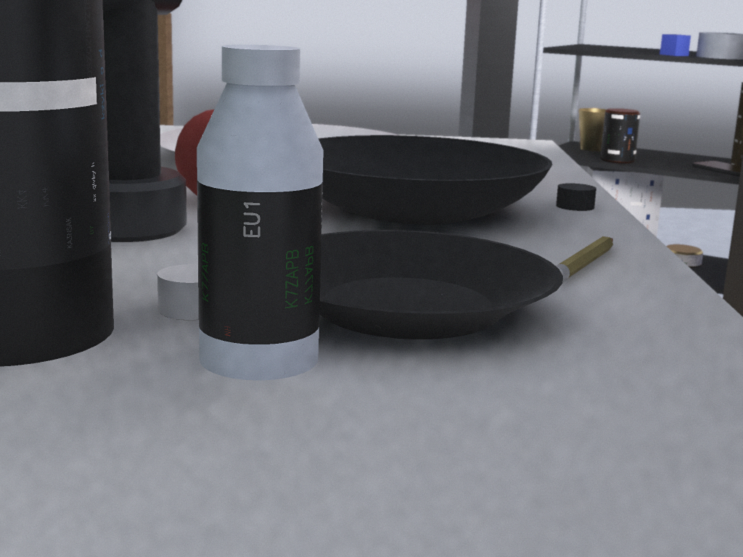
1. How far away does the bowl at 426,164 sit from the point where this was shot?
Approximately 775 mm.
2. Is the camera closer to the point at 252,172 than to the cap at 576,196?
Yes.
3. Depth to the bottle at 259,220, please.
Approximately 380 mm.
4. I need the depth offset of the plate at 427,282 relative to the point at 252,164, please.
Approximately 150 mm.
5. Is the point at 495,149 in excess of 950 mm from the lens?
No.
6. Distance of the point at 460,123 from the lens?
Approximately 2213 mm.
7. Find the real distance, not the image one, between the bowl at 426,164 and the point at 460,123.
Approximately 1467 mm.
